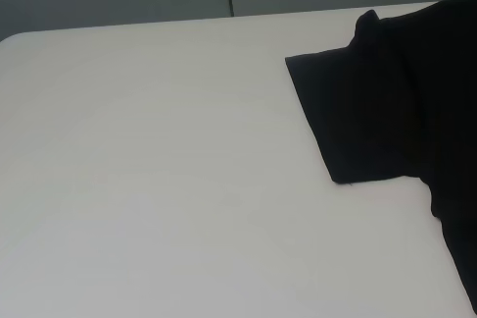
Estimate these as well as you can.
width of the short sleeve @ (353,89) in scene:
0.104 metres
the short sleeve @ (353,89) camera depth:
0.577 metres
